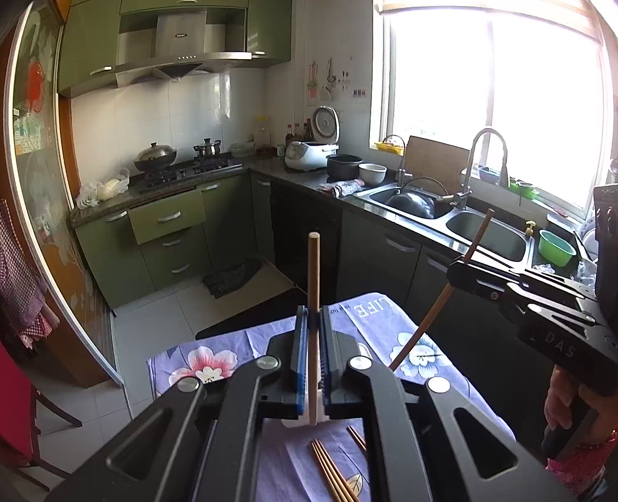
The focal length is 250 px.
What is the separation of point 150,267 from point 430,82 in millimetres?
2120

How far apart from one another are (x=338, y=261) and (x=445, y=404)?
3.903 feet

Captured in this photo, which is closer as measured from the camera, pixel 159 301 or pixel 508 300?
pixel 508 300

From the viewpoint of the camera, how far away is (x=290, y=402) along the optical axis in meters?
0.065

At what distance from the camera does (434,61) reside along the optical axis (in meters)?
1.005

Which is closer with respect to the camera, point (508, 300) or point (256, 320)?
point (508, 300)

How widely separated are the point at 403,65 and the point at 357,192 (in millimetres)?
954

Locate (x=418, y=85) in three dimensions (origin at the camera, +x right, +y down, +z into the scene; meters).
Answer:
(0.655, -0.999, 1.161)

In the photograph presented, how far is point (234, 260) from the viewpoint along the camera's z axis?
6.288ft

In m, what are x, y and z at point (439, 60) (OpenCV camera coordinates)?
(0.742, -1.094, 0.980)

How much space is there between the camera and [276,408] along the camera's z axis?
0.065m

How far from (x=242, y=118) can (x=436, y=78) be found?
162.2 cm

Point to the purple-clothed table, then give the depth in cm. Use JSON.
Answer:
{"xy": [379, 312], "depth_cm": 61.0}

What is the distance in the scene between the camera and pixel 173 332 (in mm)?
1375

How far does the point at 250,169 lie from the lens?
5.331 ft

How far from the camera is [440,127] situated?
1175 mm

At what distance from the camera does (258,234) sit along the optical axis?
6.144 feet

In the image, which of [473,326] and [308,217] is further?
[308,217]
